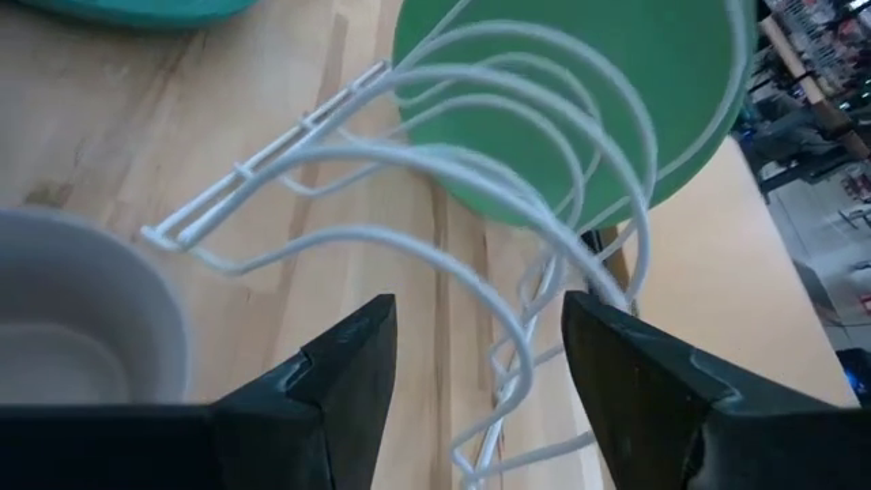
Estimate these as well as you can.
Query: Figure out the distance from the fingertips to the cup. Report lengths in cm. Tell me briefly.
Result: Around 17.8 centimetres to the cup.
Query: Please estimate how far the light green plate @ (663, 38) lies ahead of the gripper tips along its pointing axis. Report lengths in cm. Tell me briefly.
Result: Something like 21.9 centimetres.
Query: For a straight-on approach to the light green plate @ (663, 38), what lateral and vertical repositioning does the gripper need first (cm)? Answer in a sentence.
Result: Slide 13.9 centimetres right and 8.1 centimetres up.
